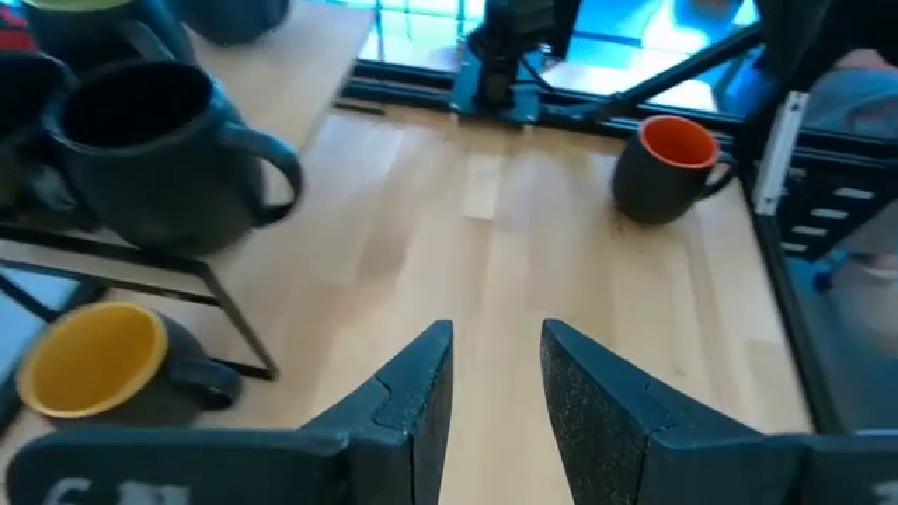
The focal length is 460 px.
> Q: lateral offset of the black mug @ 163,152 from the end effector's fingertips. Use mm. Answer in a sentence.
Measured left/right from the fingertips, the black mug @ 163,152 sits 162 mm to the left.
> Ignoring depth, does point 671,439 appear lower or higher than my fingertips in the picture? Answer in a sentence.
In the picture, point 671,439 appears lower than the fingertips.
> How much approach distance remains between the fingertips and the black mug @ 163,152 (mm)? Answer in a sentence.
Measured along the approach axis, the fingertips are short of the black mug @ 163,152 by 144 mm.
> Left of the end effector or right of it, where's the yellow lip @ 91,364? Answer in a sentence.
With the gripper as reference, the yellow lip @ 91,364 sits to the left.
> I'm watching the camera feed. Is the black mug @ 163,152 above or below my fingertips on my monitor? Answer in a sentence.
In the photo, the black mug @ 163,152 is above the fingertips.
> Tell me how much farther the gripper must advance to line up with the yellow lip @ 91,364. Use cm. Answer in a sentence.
In the gripper's forward direction, the gap from the tips to the yellow lip @ 91,364 measures 20.0 cm.
